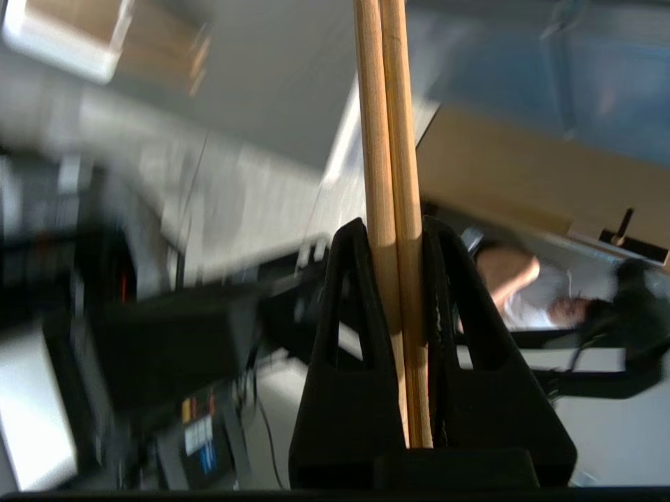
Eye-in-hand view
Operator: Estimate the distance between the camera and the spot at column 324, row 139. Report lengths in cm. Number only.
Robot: 31.8
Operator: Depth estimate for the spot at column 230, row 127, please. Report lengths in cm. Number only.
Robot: 35.9
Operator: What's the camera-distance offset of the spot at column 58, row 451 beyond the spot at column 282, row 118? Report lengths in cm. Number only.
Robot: 12.3
